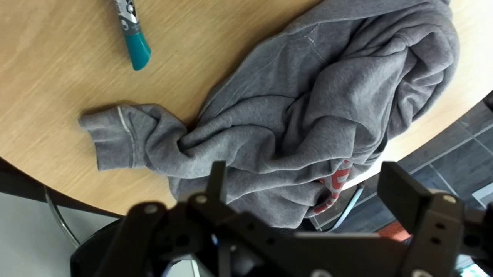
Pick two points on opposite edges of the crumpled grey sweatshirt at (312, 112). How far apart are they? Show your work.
Actual size ≈ 40.0 cm
Endpoints: (169, 181), (458, 42)
Apparent size = √((458 − 169)² + (181 − 42)²) = 321 px
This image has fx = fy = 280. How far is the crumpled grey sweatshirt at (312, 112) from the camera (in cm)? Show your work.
Depth = focal length × actual size ÷ apparent size = 280 × 40.0 ÷ 321 = 34.9 cm
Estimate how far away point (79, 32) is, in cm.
25.4
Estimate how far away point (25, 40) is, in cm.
24.3
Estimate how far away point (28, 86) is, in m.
0.271
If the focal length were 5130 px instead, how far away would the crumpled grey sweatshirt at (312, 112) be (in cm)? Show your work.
Depth = focal length × actual size ÷ apparent size = 5130 × 40.0 ÷ 321 = 639.3 cm
